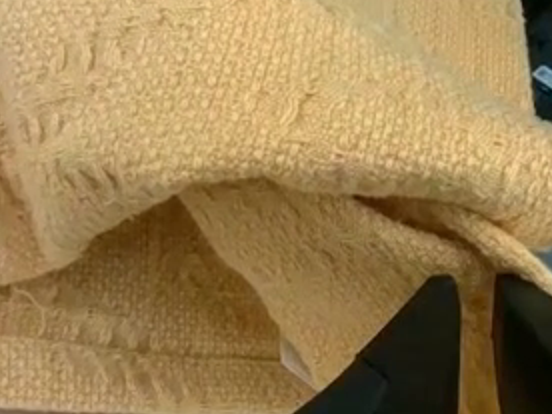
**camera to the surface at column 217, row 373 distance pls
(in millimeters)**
Roughly 160 mm

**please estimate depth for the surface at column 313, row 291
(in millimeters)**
Roughly 126 mm

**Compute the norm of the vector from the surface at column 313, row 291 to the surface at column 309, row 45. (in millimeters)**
Roughly 46 mm

